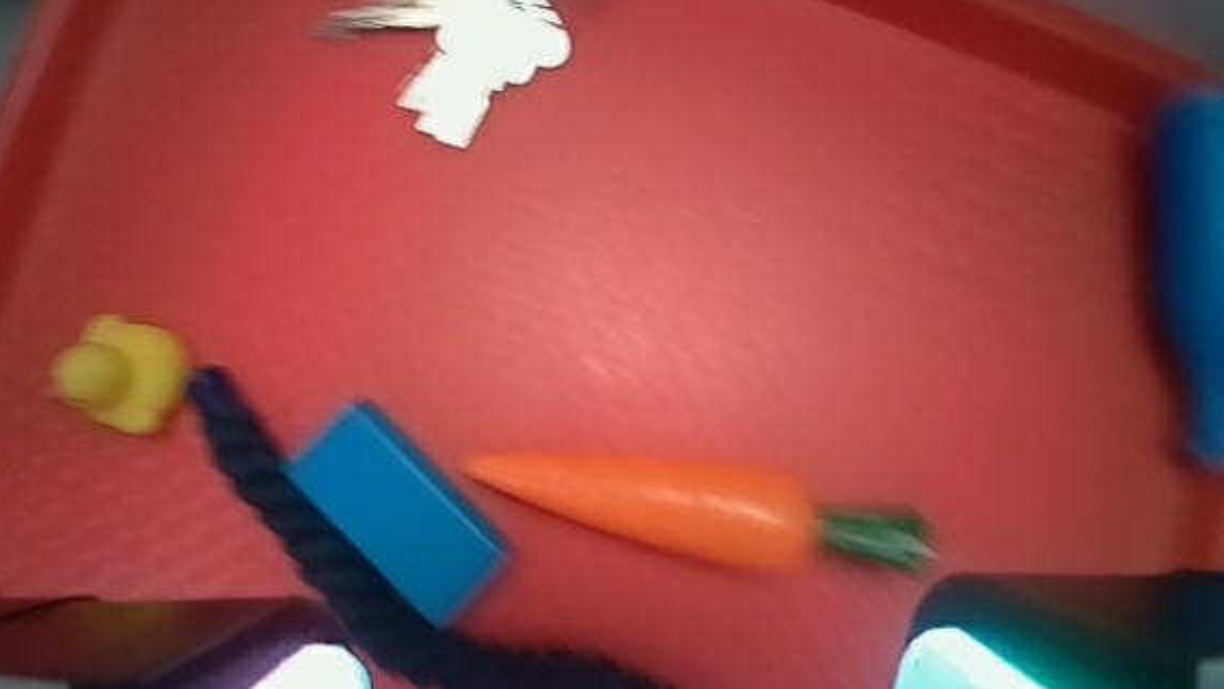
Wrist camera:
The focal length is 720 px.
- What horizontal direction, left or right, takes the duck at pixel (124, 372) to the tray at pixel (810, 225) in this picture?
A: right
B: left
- A
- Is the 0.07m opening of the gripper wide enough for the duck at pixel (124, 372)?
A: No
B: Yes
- B
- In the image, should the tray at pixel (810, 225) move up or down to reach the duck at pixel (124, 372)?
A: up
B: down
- B
